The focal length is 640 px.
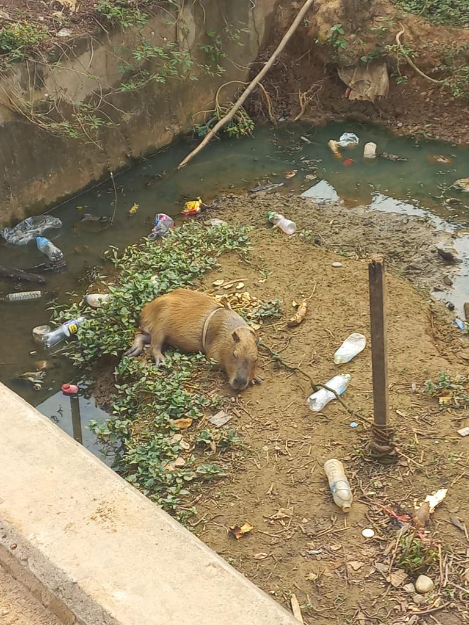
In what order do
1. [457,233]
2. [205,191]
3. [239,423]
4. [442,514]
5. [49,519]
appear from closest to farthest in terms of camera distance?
[49,519] < [442,514] < [239,423] < [457,233] < [205,191]

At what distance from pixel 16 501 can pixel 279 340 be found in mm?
3260

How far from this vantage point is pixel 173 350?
572 centimetres

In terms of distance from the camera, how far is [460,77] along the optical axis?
355 inches

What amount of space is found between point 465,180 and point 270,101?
343cm

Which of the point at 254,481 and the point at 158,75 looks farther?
the point at 158,75

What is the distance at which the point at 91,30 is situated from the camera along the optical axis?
7.99 m

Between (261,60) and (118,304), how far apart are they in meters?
5.99

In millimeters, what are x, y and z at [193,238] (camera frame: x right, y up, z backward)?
(-434, 786, -6891)

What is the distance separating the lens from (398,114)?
9.53 m

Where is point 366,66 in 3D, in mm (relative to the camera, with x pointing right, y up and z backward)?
(1922, 3574, -9375)

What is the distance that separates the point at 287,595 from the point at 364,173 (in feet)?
20.2

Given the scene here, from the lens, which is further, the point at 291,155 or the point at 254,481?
the point at 291,155

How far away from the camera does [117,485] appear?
274 centimetres

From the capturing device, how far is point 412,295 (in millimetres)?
6039

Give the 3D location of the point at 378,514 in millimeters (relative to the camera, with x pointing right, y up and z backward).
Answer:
(886, -1242, -3957)

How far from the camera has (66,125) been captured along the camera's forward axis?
25.0 ft

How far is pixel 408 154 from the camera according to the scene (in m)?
8.84

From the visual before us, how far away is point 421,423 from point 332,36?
682 cm

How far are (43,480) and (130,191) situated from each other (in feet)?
20.5

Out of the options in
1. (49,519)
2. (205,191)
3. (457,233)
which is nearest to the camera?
(49,519)

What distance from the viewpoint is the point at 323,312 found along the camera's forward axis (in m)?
5.86

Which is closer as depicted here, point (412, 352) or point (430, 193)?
point (412, 352)
